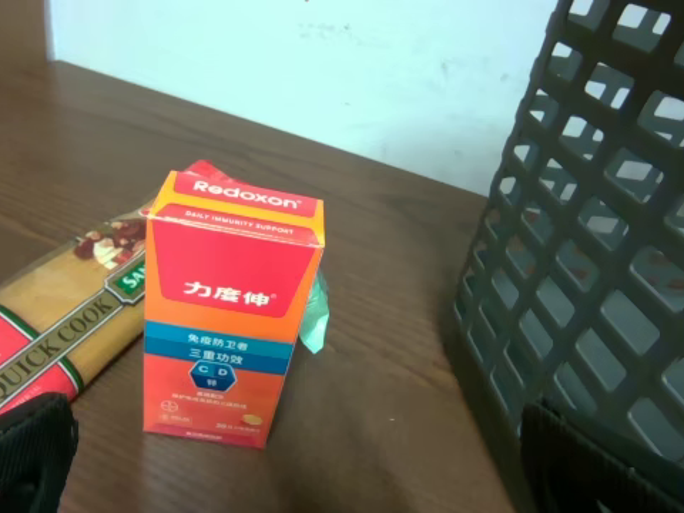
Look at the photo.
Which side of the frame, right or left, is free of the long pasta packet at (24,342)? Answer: right
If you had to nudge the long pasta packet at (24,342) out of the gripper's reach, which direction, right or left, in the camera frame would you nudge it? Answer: left
